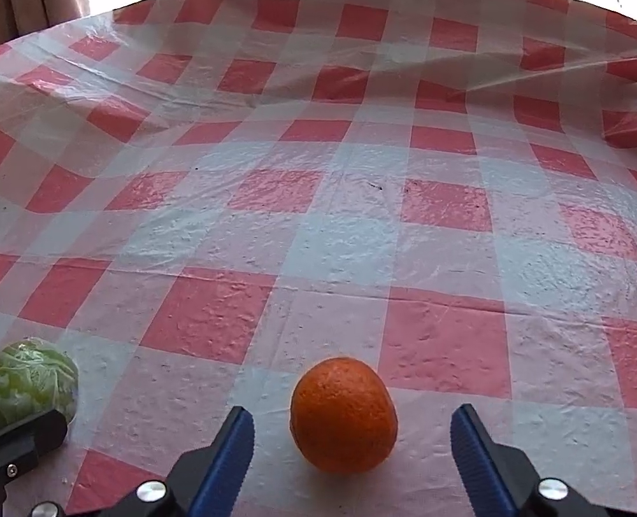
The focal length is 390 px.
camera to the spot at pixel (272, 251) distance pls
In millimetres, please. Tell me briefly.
The spot at pixel (272, 251) has a depth from the camera of 216 mm.
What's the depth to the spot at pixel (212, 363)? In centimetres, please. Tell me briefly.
The spot at pixel (212, 363) appears at a camera distance of 16.2 cm.
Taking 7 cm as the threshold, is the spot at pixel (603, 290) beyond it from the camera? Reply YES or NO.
YES
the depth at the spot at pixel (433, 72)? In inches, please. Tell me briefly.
The z-distance from the camera to the spot at pixel (433, 72) is 15.9 in.
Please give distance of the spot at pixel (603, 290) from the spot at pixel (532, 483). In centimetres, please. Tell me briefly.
The distance from the spot at pixel (603, 290) to the spot at pixel (532, 483) is 16.2 cm.
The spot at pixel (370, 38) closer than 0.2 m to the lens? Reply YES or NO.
NO
